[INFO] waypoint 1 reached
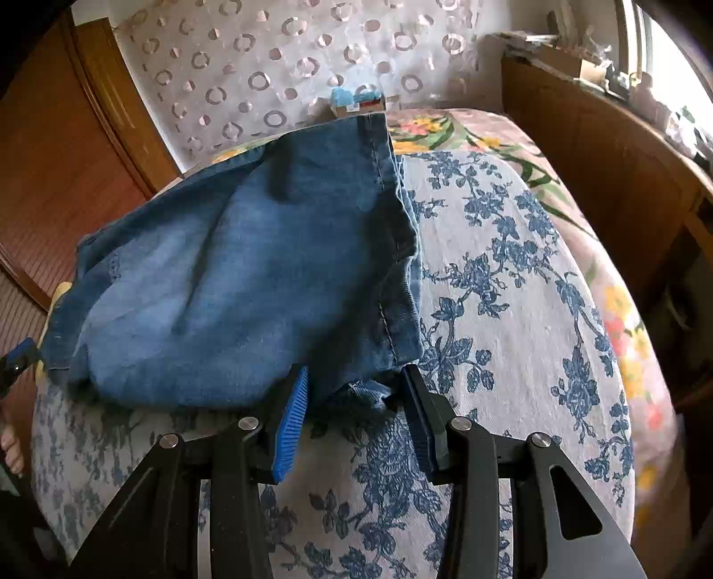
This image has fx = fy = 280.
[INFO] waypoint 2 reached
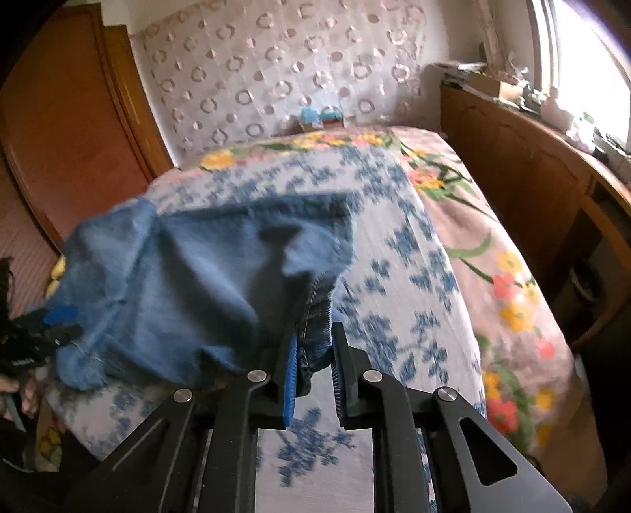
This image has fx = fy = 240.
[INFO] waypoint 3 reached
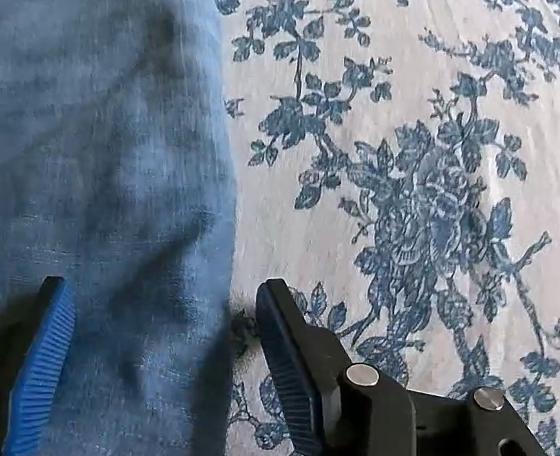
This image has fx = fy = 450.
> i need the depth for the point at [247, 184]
Approximately 0.153 m.
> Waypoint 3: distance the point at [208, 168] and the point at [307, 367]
approx 0.072 m
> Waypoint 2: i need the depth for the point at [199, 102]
Around 1.593 m.
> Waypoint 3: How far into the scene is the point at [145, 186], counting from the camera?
Somewhere near 0.126 m.
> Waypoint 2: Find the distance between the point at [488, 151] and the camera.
It's 1.030 m away.
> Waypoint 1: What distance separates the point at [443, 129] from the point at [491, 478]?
Around 1.246 m.
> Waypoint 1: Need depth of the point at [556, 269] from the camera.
Approximately 0.144 m.
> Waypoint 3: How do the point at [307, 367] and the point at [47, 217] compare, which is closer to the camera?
It looks like the point at [307, 367] is nearer.
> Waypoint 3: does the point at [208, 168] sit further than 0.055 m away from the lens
yep
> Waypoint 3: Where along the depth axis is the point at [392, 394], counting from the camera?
Somewhere near 0.073 m.
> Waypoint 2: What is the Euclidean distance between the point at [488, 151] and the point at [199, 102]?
approx 2.179 m
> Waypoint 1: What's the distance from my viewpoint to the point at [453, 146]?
Looks like 0.868 m.
